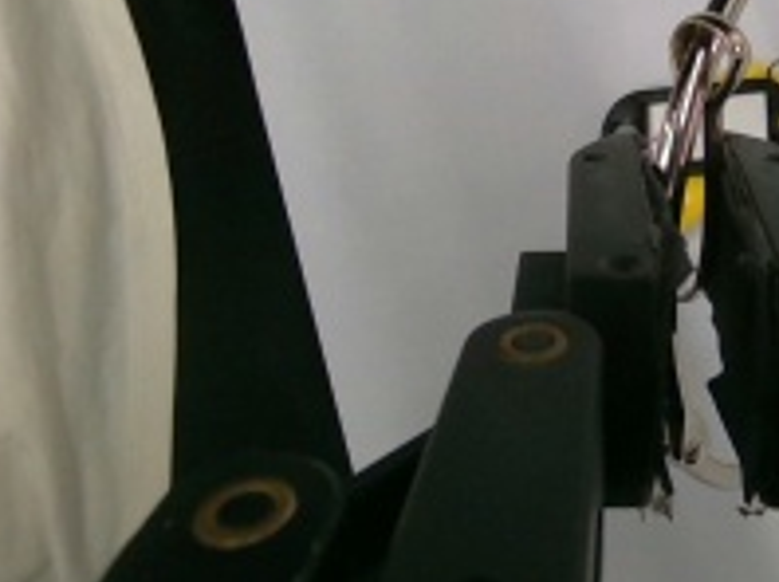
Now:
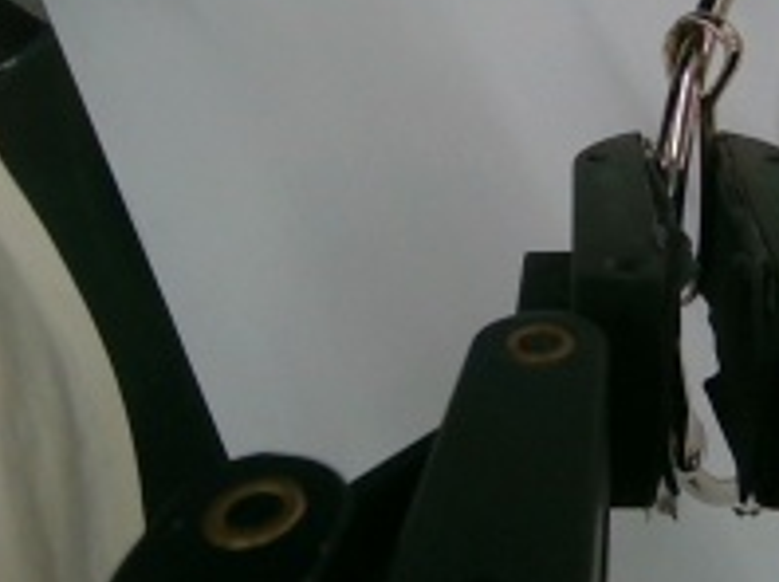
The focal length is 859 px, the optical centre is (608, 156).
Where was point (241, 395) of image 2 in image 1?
[325, 160]
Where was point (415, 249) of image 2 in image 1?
out of view
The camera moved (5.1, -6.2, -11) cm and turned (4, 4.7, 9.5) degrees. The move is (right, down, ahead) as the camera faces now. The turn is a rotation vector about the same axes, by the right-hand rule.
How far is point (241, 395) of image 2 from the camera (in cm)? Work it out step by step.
Same point in image 1: (325, 160)
Lens distortion: small
Without the rotation = (325, 160) rotated by (-4, -4.7, -9.5) degrees = (253, 275)
Parallax in y = 275 − 395 = -120 px
Pixels from centre = 275 − 156 = 119 px
Depth = (focal length × move down − pixels from centre × move ahead) / parallax = (859 × (-6.2) − 119 × (-11)) / (-120) = (-5325.8 − (-1309)) / (-120) = -4016.8 / (-120) = 33.5 cm
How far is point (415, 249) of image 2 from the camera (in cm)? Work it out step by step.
Same point in image 1: out of view, so can't triangulate
Depth ≈ 32.6 cm
